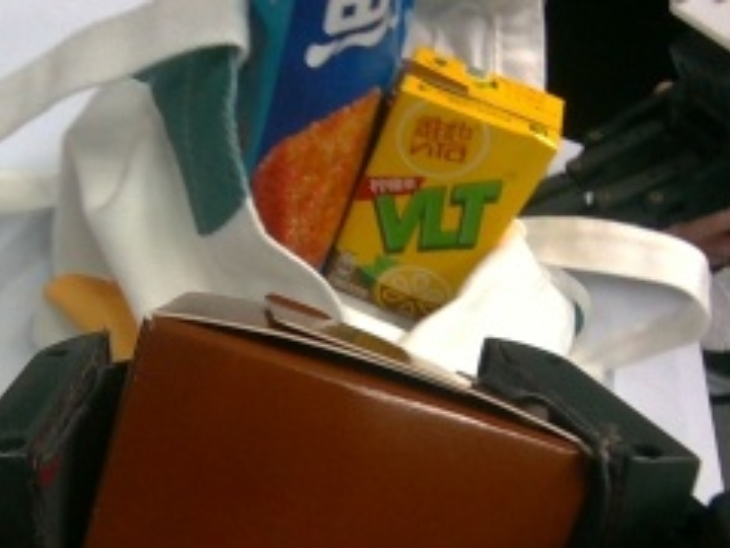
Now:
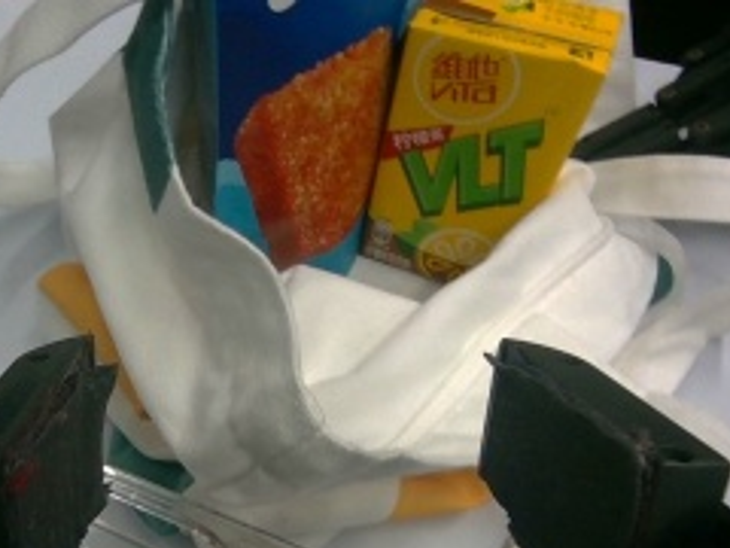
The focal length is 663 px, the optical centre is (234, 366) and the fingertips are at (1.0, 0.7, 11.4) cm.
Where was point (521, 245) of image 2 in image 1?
[484, 284]
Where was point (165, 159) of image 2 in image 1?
[237, 190]
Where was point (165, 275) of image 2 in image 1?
[208, 292]
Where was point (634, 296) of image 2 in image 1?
[564, 333]
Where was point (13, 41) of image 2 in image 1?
[59, 59]
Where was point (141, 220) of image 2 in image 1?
[182, 240]
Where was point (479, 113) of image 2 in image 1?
[448, 169]
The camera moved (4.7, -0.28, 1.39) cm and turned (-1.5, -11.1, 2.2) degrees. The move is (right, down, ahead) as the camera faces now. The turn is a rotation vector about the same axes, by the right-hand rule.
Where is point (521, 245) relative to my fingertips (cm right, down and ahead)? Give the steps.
Same point in image 1: (484, 284)
Lens distortion: small
Without the rotation = (484, 284) rotated by (1.5, 11.1, -2.2) degrees = (642, 244)
Disparity in x = 642 - 521 = 121 px
Pixels from centre = 642 - 234 = 408 px
Depth = (focal length × move right - pixels from centre × move ahead) / disparity = (663 × 4.7 - 408 × 1.39) / 121 = (3116.1 - 567.12) / 121 = 2548.98 / 121 = 21.1 cm
Right of the camera = (x - centre x) × depth / focal length = (521 - 234) × 21.1 / 663 = 9.1 cm
Down from the camera = (y - centre y) × depth / focal length = (245 - 366) × 21.1 / 663 = -3.9 cm
From the fingertips = (right, down, depth) - fingertips = (9.1, -3.9, 21.1) - (1.0, 0.7, 11.4) = (8.1, -4.6, 9.7) cm
Between the fingers? no
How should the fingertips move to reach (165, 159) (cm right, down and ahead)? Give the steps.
Same point in image 1: (237, 190)
Lens distortion: small
Without the rotation = (237, 190) rotated by (1.5, 11.1, -2.2) degrees = (360, 165)
Disparity in x = 360 - 165 = 195 px
Pixels from centre = 360 - 234 = 126 px
Depth = (focal length × move right - pixels from centre × move ahead) / disparity = (663 × 4.7 - 126 × 1.39) / 195 = (3116.1 - 175.14) / 195 = 2940.96 / 195 = 15.1 cm
Right of the camera = (x - centre x) × depth / focal length = (165 - 234) × 15.1 / 663 = -1.6 cm
Down from the camera = (y - centre y) × depth / focal length = (159 - 366) × 15.1 / 663 = -4.7 cm
From the fingertips = (right, down, depth) - fingertips = (-1.6, -4.7, 15.1) - (1.0, 0.7, 11.4) = (-2.6, -5.4, 3.7) cm
Between the fingers? no
